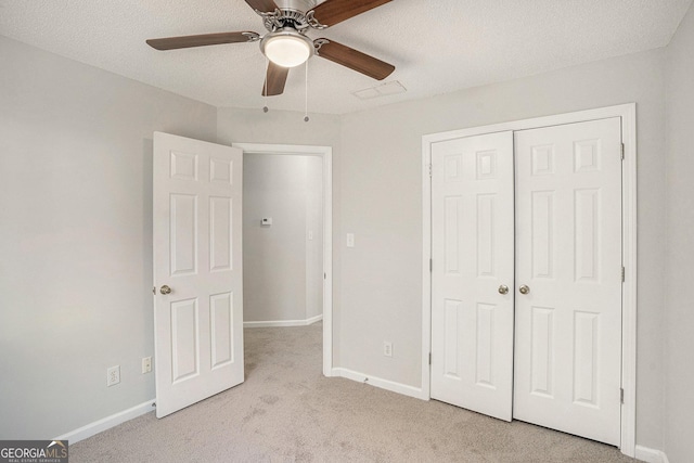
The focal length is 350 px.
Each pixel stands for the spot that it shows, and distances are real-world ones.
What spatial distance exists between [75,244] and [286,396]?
5.92ft

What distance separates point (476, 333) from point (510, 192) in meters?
1.03

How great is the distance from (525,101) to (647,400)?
195cm

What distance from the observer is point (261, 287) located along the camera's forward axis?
4652 millimetres

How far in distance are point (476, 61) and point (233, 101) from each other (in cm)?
186

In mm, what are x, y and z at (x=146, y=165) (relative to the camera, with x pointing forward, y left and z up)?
(2541, 1433, 474)

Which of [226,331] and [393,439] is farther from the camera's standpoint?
[226,331]

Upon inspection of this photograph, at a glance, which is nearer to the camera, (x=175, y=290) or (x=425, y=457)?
(x=425, y=457)

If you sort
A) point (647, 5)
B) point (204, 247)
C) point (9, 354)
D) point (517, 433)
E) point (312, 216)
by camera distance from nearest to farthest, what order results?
point (647, 5) → point (9, 354) → point (517, 433) → point (204, 247) → point (312, 216)

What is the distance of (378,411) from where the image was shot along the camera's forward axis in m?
2.57

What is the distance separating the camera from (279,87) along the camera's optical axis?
2035mm

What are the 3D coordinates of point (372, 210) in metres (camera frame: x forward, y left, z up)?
(3.02, -0.22, 0.18)

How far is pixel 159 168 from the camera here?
2.44m

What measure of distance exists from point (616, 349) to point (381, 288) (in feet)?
5.25

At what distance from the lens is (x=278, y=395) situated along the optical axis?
2.79 meters

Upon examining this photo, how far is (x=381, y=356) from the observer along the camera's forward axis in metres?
2.99

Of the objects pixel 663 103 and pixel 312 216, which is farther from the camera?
pixel 312 216

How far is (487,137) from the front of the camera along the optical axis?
8.15 feet

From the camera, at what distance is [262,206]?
183 inches

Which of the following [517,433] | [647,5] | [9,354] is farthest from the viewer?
[517,433]

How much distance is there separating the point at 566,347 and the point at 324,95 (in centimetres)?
242

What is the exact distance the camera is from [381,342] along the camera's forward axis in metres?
2.99

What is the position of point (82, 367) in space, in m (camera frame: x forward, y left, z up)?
(2.23, 1.66, -0.85)
